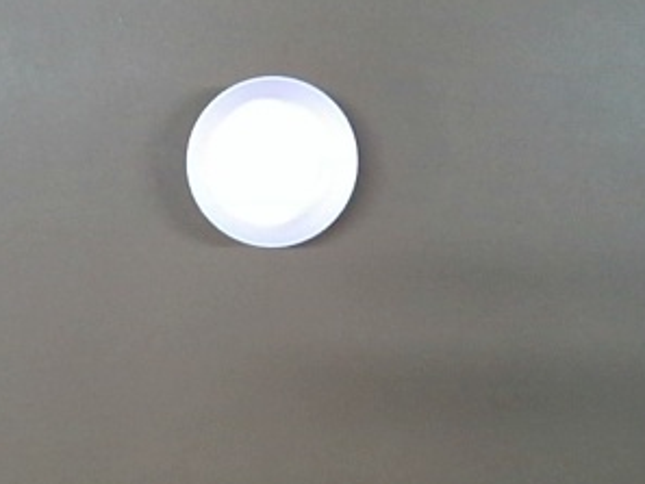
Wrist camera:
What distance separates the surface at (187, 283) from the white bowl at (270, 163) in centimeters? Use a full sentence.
The surface at (187, 283) and the white bowl at (270, 163) sit about 11.0cm from each other.

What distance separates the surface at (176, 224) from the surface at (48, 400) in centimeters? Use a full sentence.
The surface at (176, 224) and the surface at (48, 400) sit about 17.3cm from each other.

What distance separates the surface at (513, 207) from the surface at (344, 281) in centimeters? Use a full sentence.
The surface at (513, 207) and the surface at (344, 281) sit about 13.7cm from each other.

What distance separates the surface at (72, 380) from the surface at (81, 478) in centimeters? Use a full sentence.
The surface at (72, 380) and the surface at (81, 478) sit about 8.0cm from each other.

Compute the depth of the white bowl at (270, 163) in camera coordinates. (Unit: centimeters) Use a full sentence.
From the lens, the white bowl at (270, 163) is about 63.4cm away.

